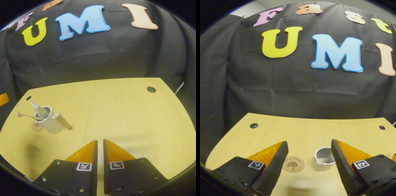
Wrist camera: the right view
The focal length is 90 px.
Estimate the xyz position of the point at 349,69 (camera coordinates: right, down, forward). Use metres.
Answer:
(0.338, -0.230, 0.523)

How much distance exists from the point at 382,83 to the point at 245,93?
112.7 cm

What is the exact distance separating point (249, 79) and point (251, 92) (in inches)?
4.83

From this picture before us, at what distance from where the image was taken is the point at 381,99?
50.1 centimetres

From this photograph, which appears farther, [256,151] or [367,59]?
[367,59]

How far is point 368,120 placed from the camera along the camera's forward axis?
477 millimetres

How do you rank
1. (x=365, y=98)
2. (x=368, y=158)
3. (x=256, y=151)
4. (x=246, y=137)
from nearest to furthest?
(x=368, y=158) → (x=256, y=151) → (x=246, y=137) → (x=365, y=98)

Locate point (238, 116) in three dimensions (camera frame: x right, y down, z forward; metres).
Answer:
(-0.626, 0.206, 0.792)

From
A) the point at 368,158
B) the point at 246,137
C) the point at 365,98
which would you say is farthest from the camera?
the point at 365,98

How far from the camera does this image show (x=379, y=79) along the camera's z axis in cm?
46.3

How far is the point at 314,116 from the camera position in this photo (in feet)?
2.361

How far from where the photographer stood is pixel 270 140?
16.33 inches

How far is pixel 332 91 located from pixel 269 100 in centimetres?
49.8

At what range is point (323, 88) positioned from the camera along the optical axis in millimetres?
642

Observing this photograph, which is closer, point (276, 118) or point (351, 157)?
point (351, 157)

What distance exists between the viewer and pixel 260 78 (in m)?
0.683

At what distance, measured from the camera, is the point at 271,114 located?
751mm

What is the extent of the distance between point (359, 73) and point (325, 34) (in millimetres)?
401

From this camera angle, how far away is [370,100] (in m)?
0.525

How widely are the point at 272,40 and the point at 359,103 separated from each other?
84.9 centimetres

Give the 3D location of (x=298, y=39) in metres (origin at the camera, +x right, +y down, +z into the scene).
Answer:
(-0.015, -0.494, 0.549)

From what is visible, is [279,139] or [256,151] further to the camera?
[279,139]

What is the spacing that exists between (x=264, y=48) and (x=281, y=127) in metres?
0.666
